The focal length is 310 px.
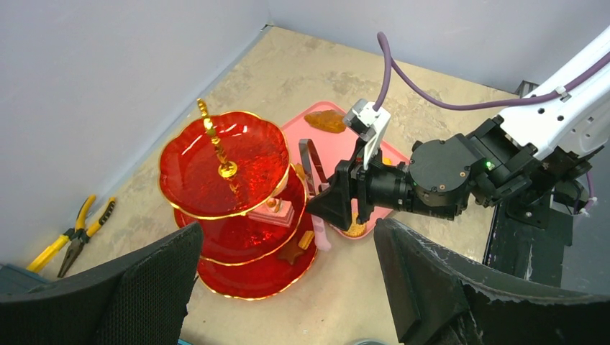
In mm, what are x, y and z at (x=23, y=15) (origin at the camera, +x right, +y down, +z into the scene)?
(-418, -233, 448)

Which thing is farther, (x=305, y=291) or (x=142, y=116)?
(x=142, y=116)

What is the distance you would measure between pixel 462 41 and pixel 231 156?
659 millimetres

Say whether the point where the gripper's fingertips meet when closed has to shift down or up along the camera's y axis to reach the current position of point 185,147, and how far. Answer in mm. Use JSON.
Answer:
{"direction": "up", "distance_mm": 60}

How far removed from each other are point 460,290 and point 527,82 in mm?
876

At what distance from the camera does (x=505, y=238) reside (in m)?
0.55

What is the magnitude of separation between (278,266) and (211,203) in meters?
0.23

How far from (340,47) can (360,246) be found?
0.57 m

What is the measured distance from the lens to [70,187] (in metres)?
0.59

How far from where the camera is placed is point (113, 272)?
0.08m

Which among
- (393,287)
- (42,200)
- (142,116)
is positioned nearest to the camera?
(393,287)

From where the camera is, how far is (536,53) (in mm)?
690

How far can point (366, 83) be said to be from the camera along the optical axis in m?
0.78

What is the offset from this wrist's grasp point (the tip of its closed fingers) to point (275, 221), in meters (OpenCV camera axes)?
(-0.040, 0.041, 0.293)

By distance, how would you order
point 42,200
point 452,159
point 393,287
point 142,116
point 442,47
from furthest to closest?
point 442,47 > point 142,116 > point 42,200 > point 452,159 > point 393,287

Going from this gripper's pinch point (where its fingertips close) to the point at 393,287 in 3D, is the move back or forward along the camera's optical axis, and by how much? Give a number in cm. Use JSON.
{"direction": "back", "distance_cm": 2.5}

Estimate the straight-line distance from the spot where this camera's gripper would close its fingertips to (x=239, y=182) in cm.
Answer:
23.5

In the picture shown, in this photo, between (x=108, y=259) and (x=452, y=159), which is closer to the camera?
(x=452, y=159)

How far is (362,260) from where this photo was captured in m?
0.54

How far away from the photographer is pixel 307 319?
0.50 metres

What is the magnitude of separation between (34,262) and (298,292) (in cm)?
49.2

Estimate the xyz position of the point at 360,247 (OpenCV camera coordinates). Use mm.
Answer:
(92, 130, 557)

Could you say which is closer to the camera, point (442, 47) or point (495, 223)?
point (495, 223)

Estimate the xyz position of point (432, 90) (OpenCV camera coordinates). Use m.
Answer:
(0.303, -0.208, 0.758)

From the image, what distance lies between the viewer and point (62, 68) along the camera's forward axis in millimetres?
513

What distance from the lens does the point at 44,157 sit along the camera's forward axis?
1.747 ft

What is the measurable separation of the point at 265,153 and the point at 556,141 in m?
0.32
